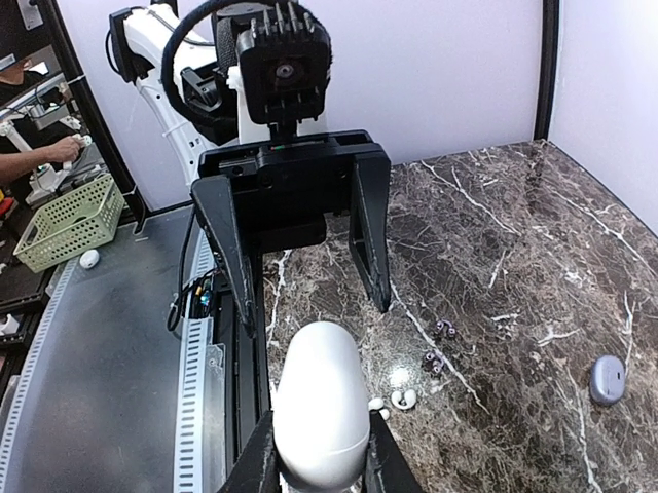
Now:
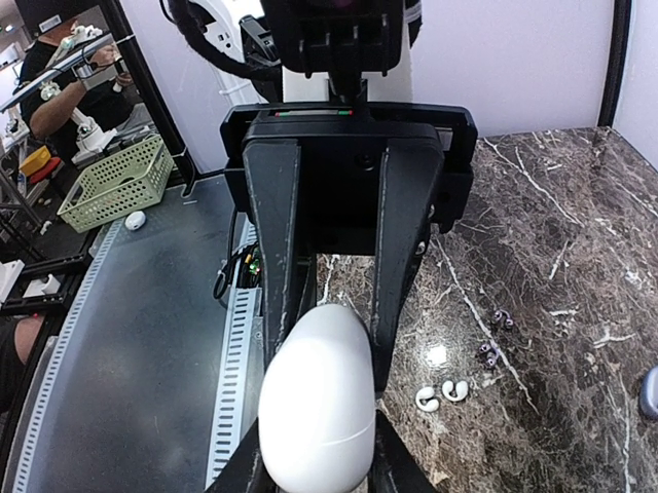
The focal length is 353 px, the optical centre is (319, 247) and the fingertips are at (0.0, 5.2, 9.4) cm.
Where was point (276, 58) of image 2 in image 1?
[212, 103]
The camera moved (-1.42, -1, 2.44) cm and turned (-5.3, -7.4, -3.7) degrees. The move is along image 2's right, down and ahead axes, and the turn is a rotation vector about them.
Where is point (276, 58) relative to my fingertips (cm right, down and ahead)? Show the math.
In image 1: (212, 103)
Lens distortion: too large to triangulate
Estimated depth ≈ 21.2 cm
Right of the camera ≈ -2.9 cm
Down from the camera ≈ -12.7 cm
From the fingertips = (right, down, depth) − fingertips = (-2.9, -12.7, 21.2) − (0.0, 5.2, 9.4) = (-2.9, -17.9, 11.8) cm
Is that point where the fingertips would close? no
